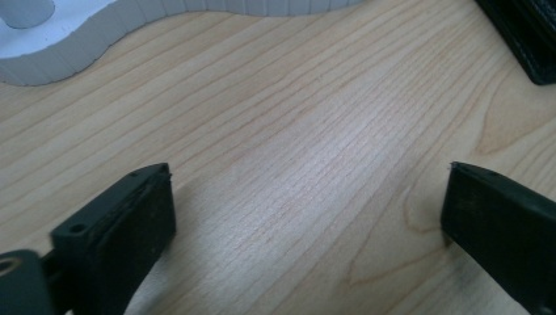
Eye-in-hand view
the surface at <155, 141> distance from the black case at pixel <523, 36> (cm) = 16.1
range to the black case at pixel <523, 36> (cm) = 12.2
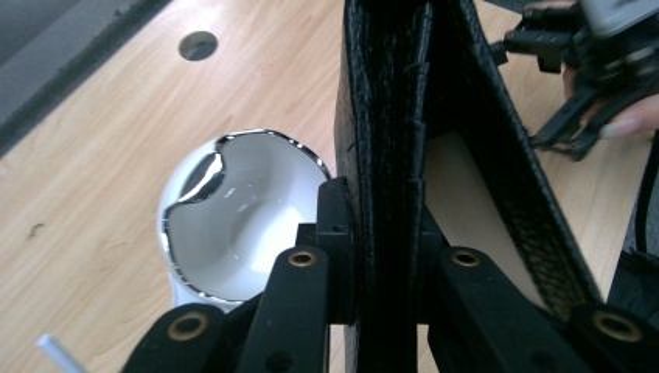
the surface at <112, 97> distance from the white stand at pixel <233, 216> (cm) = 23.0
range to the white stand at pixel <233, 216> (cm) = 31.1
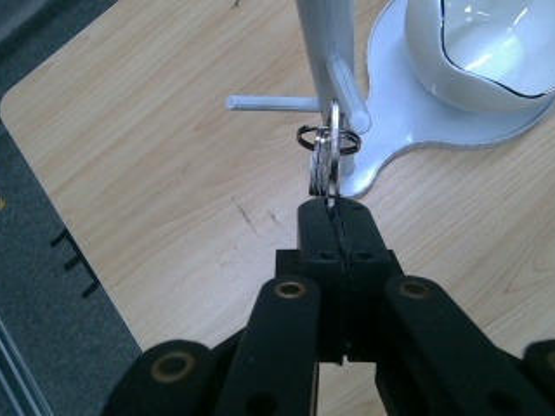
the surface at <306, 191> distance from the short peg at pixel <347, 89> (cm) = 23.6
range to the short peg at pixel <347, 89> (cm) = 10.5
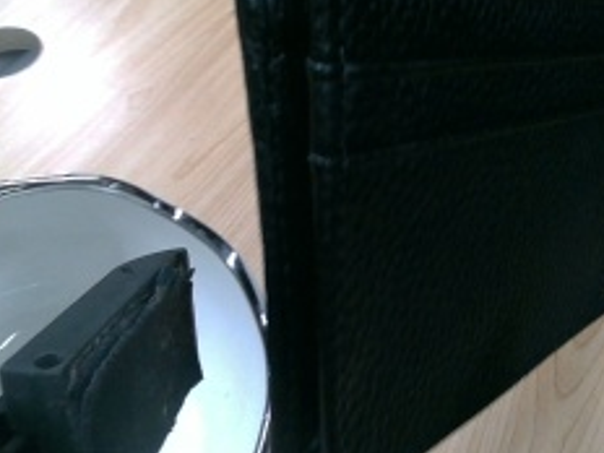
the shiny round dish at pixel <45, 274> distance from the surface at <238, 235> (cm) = 10.3
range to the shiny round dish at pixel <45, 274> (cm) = 20.8
